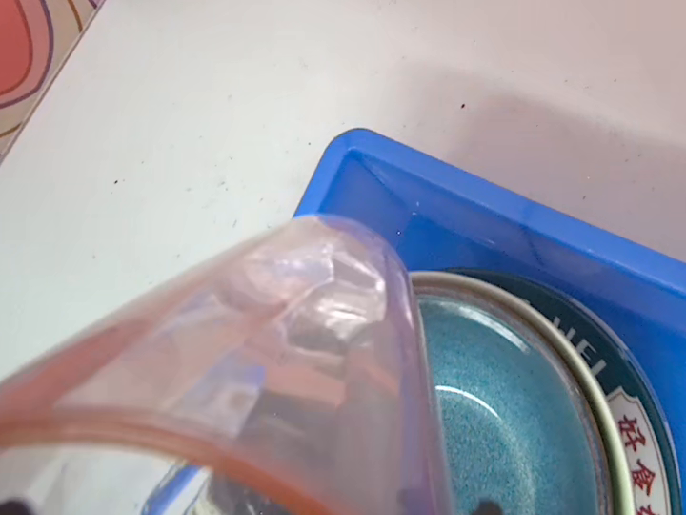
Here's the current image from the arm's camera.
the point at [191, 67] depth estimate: 50 cm
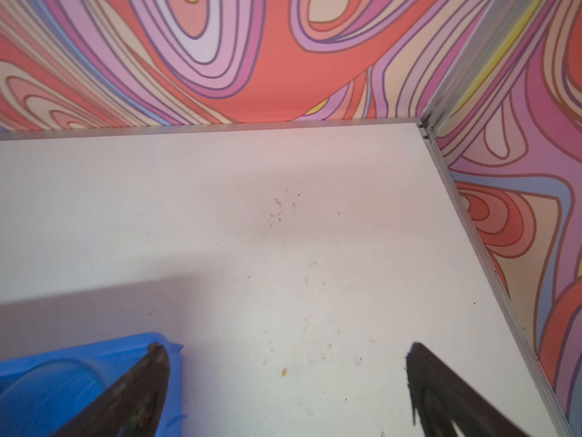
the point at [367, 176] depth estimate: 44 cm
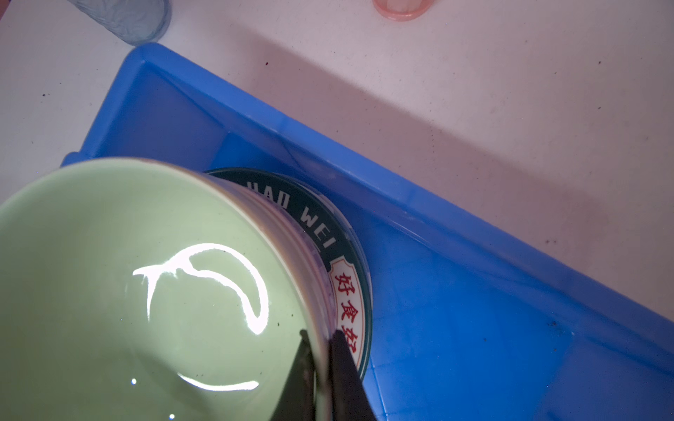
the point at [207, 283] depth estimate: 12 cm
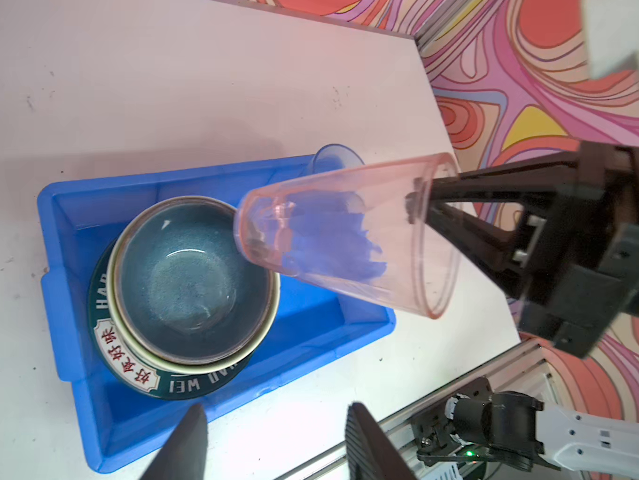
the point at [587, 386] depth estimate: 71 cm
